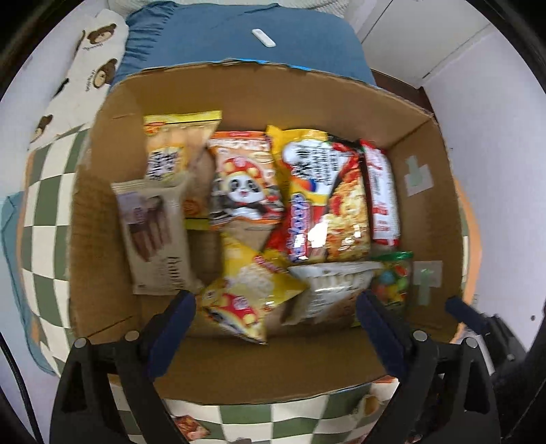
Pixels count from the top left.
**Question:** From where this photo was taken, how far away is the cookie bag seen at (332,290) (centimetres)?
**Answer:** about 16.2 cm

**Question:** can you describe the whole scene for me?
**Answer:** a brown cardboard box sits open on a green and white checkered cloth, with several shiny packages in red, yellow, white and other colors inside. there's blue fabric behind it and some white fabric with brown bear faces at the upper left. dark gripper parts show along the bottom and right side.

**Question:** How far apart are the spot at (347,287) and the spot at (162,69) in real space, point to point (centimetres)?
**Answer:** about 24.3 cm

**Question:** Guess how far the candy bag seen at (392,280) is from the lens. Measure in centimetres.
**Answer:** about 19.2 cm

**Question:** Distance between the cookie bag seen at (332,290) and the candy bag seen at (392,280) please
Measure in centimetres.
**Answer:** about 8.4 cm

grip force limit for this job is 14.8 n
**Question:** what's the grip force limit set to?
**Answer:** it's set to 14.8 n.

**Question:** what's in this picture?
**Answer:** an open cardboard box holding a bunch of colorful snack-style packages, with black gripper parts reaching in from the bottom of the view.

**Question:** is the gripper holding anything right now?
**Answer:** it doesn't look like it's holding anything; the black fingers are just over the box.

